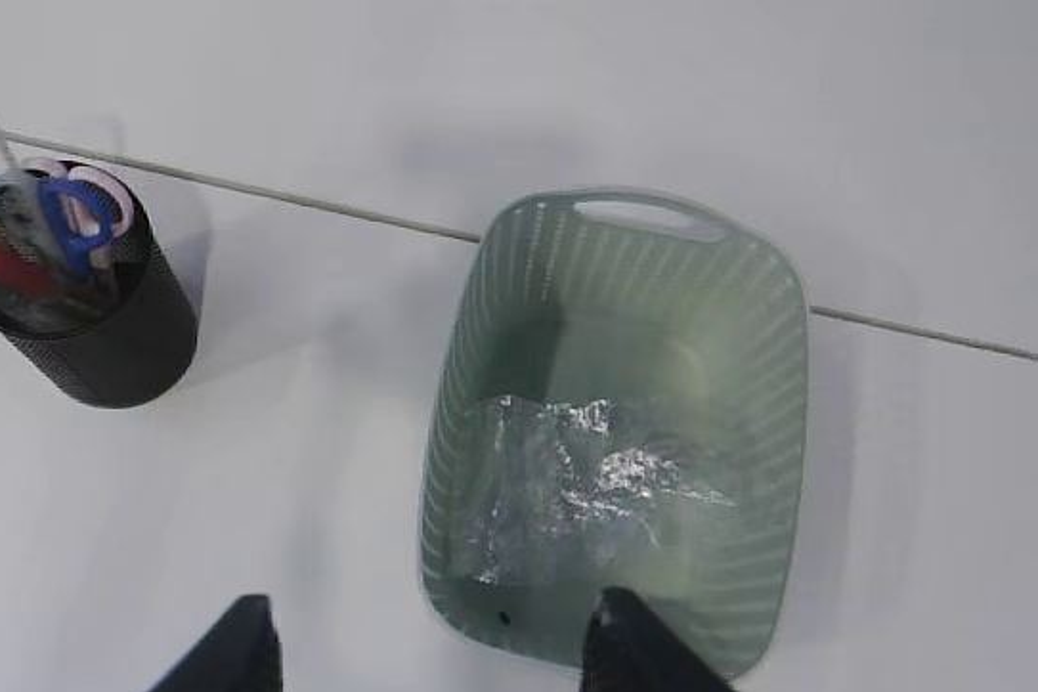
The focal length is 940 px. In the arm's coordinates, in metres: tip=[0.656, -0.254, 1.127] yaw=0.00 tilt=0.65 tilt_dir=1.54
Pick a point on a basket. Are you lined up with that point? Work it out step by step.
Basket: at (614, 431)
Spot straight below the gripper: (398, 629)
Gap right in the picture ≈ 0.102 m
Gap up in the picture ≈ 0.090 m
Picture right, in the arm's axes = (cos(yaw), sin(yaw)) = (cos(0.00), sin(0.00)) = (1.000, 0.000)
Picture up, in the arm's axes = (-sin(yaw), cos(yaw)) = (0.000, 1.000)
Move = gap right · picture right + gap up · picture up = 0.102 · (1.000, 0.000) + 0.090 · (0.000, 1.000) = (0.102, 0.090) m
Target = tip + move = (0.656, -0.254) + (0.102, 0.090) = (0.758, -0.164) m
Distance to move = √(0.102² + 0.090²) = 0.136 m
Lined up (within 0.02 m)? 0.136 ≥ 0.02, so no
